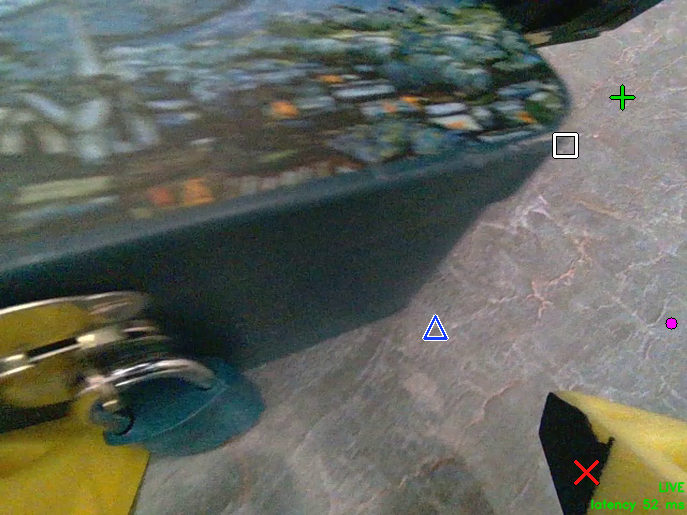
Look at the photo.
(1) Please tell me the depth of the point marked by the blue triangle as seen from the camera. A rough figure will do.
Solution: The point marked by the blue triangle appears at a camera distance of 0.13 m.
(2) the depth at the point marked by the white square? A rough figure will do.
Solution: The range from the camera to the point marked by the white square is 0.19 m.
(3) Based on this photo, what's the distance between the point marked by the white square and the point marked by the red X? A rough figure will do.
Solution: Measured in 3D, the distance from the point marked by the white square to the point marked by the red X is 0.15 m.
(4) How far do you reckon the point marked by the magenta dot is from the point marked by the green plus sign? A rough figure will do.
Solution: The distance separating the point marked by the magenta dot and the point marked by the green plus sign is roughly 0.13 m.
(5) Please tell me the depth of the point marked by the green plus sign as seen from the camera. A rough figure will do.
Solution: In camera coordinates, the point marked by the green plus sign has a depth of 0.22 m.
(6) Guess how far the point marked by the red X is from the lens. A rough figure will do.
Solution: From the viewpoint of this photo, the point marked by the red X is 0.08 m away.
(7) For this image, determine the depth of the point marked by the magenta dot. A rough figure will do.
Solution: Along the camera's viewing axis, the point marked by the magenta dot is 0.15 m out.
